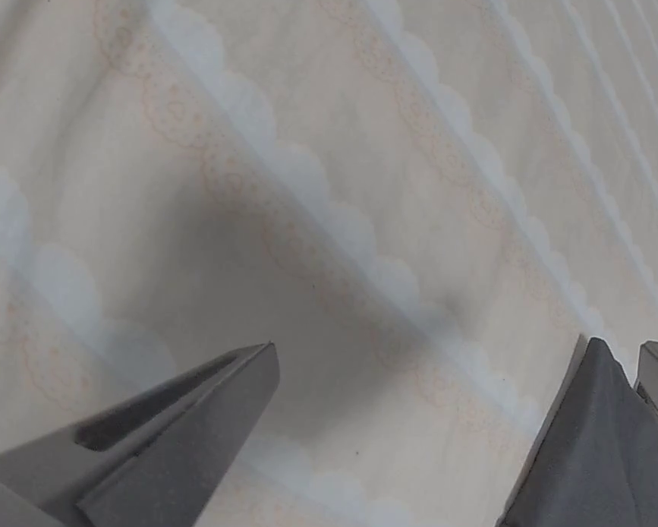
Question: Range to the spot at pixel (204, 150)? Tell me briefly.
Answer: Close to 12.3 cm.

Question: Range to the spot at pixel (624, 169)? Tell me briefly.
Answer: Close to 23.5 cm.

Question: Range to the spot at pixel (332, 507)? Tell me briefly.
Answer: Close to 14.9 cm.

